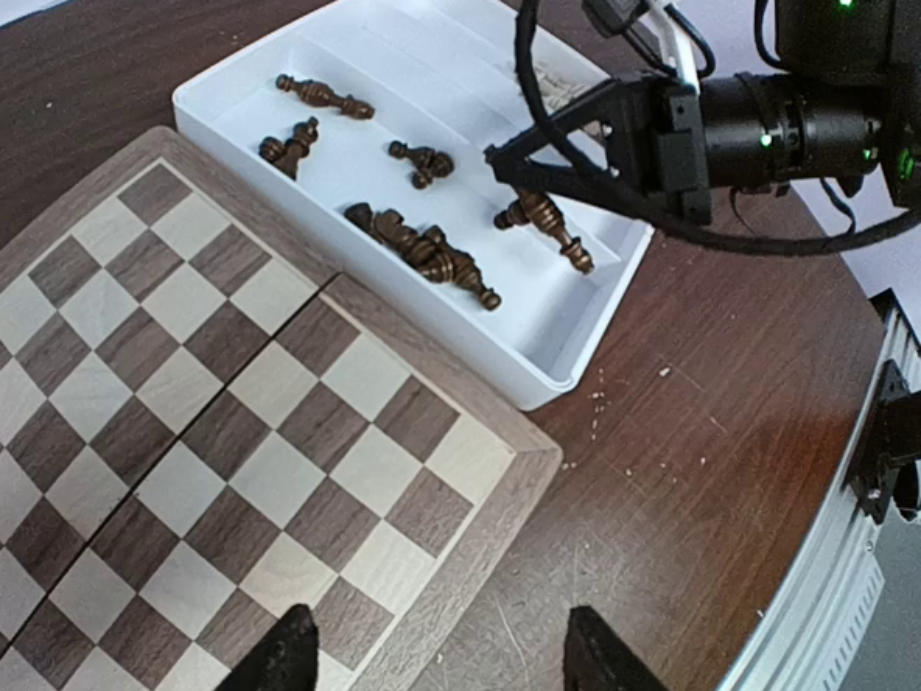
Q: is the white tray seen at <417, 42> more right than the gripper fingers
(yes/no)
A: No.
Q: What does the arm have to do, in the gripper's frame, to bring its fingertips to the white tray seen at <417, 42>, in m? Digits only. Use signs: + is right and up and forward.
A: (-0.019, 0.162, 0.344)
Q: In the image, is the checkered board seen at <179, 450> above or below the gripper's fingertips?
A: Above.
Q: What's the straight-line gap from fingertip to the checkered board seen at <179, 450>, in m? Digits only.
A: 0.153
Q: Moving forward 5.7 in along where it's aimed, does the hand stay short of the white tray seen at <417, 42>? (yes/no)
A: Yes.
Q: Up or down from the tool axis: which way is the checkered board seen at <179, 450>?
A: down
